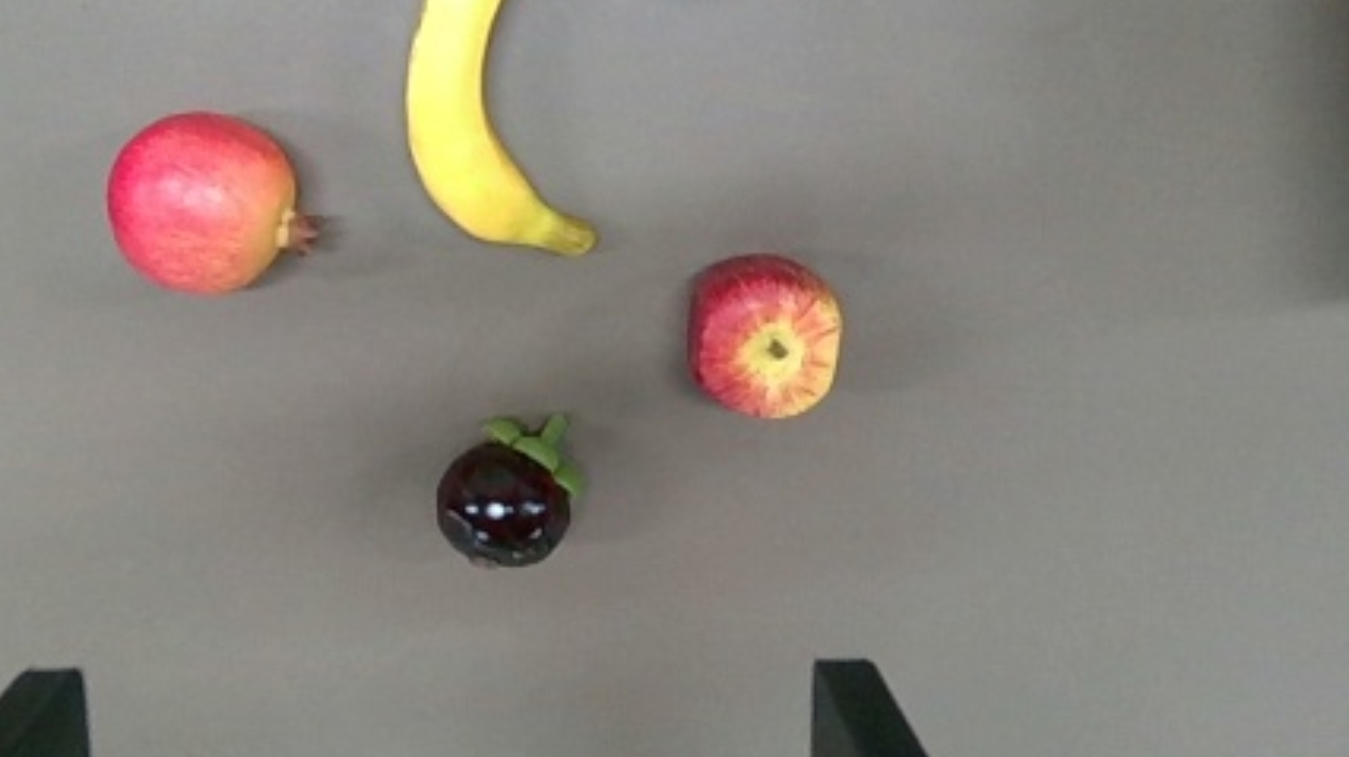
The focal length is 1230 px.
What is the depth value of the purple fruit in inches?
21.2
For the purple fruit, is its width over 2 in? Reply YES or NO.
YES
